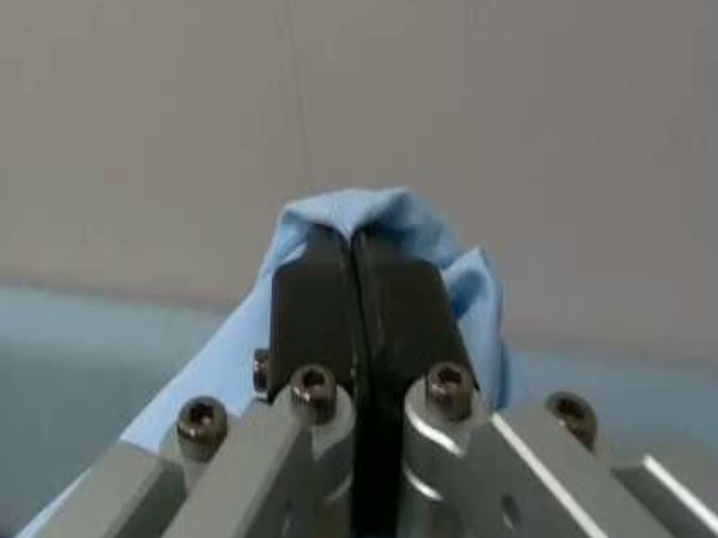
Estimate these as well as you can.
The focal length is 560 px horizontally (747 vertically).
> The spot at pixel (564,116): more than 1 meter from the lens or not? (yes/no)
no
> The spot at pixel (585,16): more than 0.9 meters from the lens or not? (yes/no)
no
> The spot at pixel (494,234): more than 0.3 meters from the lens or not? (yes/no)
yes
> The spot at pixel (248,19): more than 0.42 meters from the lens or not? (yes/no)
yes
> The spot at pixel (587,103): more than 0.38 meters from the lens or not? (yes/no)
yes
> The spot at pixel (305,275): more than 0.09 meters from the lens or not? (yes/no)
yes
